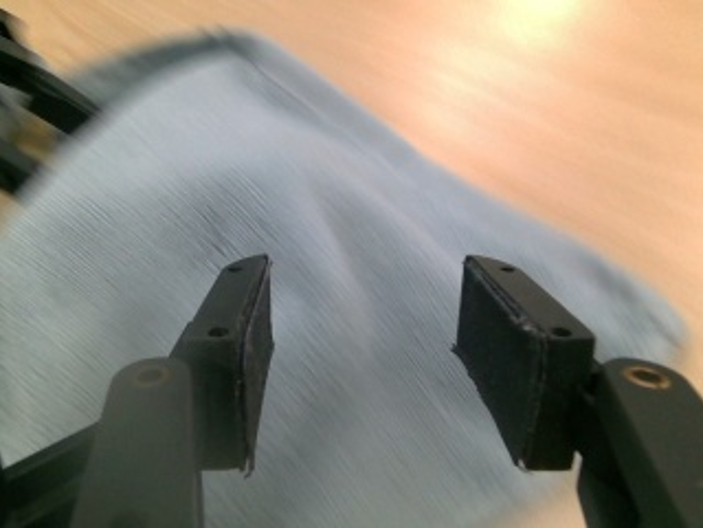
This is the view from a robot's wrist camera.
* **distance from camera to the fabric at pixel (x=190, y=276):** 18.0 cm
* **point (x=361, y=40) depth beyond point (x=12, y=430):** 12.0 cm
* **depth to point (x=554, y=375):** 7.2 cm
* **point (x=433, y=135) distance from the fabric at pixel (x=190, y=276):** 12.9 cm
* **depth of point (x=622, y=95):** 23.3 cm
